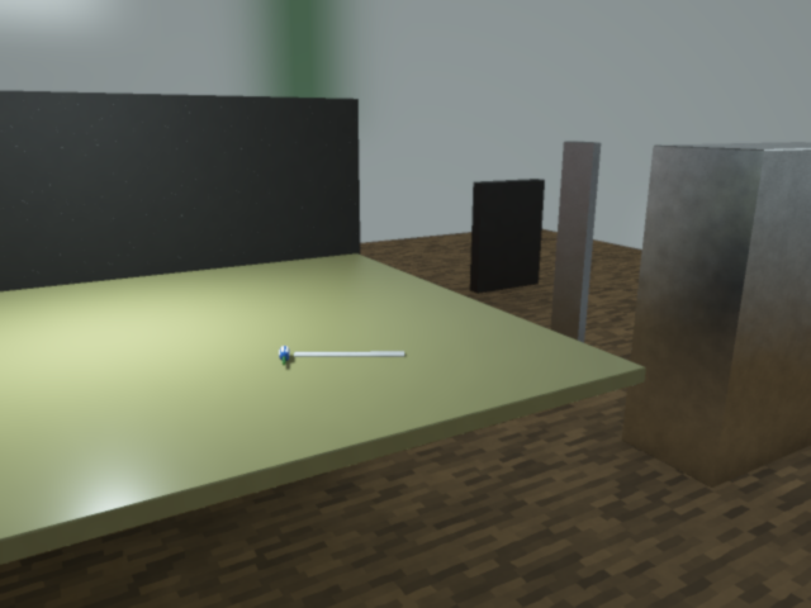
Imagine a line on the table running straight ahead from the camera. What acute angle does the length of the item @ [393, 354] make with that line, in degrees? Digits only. 89
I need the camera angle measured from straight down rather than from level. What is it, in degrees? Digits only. 74
